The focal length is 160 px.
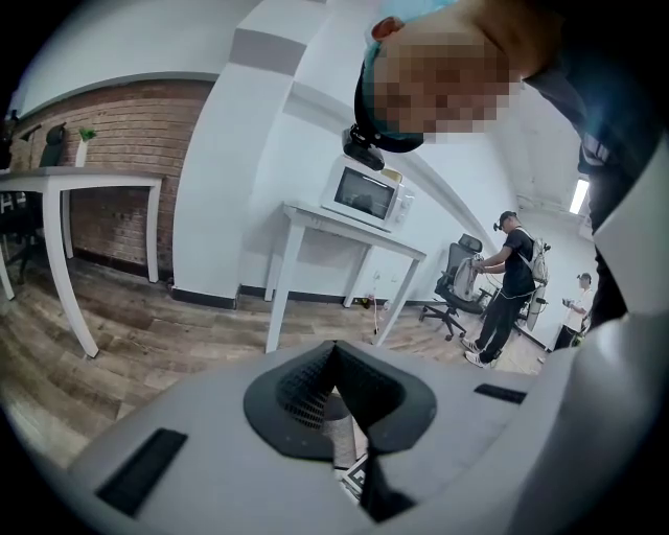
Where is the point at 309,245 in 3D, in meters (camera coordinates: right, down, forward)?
(-0.175, -0.166, 1.190)

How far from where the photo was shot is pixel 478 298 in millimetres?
1503

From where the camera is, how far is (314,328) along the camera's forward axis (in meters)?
1.079

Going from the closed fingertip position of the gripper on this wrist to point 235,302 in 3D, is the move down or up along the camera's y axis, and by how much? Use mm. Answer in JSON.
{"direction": "down", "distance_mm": 187}

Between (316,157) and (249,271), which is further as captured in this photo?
(249,271)

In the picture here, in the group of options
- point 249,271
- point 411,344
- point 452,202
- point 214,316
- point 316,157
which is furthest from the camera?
point 452,202

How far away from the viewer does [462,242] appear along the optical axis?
174.2cm

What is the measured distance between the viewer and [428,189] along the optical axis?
4.581 ft

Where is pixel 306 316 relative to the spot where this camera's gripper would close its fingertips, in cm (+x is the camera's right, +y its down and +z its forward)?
(-20.9, 33.0, 107.2)

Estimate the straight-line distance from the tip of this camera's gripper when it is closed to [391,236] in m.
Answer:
0.667

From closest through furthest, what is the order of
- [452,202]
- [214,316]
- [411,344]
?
[214,316]
[411,344]
[452,202]

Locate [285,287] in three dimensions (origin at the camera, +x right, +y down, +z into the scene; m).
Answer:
(-0.195, 0.088, 0.637)

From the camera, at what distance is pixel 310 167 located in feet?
3.187

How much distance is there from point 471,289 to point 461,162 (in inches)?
56.77

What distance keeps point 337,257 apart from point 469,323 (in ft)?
8.394

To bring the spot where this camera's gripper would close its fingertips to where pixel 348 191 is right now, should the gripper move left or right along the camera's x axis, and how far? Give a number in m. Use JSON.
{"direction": "right", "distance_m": 0.064}

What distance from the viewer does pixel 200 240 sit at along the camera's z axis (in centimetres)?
74.0

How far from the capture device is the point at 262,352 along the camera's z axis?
0.748m

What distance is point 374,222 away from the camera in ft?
2.443

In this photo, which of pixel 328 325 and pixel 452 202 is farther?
pixel 452 202

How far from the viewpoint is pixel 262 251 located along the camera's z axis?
1.076m

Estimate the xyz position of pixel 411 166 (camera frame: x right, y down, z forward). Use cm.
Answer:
(72.6, -92.7, 122.9)

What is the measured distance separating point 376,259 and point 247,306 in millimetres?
1185

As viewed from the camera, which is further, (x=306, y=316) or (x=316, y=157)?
(x=306, y=316)

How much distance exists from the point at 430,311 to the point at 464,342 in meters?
0.645

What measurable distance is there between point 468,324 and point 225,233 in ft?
10.701

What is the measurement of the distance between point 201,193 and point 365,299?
161.0cm
